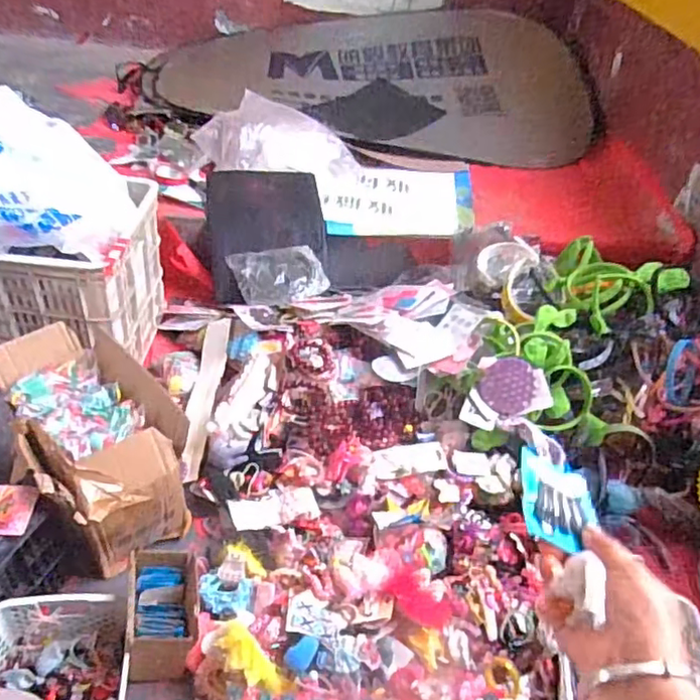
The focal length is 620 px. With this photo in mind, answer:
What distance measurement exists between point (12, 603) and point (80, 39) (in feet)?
7.23

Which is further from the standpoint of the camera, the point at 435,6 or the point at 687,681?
the point at 435,6

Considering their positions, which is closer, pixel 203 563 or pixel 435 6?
pixel 203 563

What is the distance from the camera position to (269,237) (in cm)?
150.2

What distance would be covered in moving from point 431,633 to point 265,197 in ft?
3.56

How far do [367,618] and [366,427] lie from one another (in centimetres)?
38.5

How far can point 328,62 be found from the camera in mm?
2247

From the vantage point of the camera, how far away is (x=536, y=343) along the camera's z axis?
1169 millimetres

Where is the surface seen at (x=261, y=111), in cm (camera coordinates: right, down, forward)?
(-23.5, -61.3, 167.4)

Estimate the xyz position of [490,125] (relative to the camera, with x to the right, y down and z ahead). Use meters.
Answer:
(0.454, -0.725, 2.147)

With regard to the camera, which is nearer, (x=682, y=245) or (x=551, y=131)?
(x=682, y=245)

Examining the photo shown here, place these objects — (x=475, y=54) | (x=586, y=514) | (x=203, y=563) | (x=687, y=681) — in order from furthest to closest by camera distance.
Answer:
1. (x=475, y=54)
2. (x=203, y=563)
3. (x=586, y=514)
4. (x=687, y=681)

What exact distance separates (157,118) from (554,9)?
1559 millimetres

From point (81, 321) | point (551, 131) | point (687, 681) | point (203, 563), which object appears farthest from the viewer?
point (551, 131)

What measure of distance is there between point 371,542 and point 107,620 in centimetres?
41.4

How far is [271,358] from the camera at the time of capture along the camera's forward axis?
1.24 m

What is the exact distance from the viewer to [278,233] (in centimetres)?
150.6

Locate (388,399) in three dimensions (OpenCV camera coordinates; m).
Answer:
(0.072, 0.099, 1.189)

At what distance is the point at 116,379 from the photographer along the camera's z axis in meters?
0.95

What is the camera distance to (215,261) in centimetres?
148.5

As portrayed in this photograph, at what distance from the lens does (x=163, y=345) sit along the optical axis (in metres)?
1.40

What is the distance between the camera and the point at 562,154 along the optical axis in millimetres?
2068

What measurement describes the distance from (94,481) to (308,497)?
1.243 feet
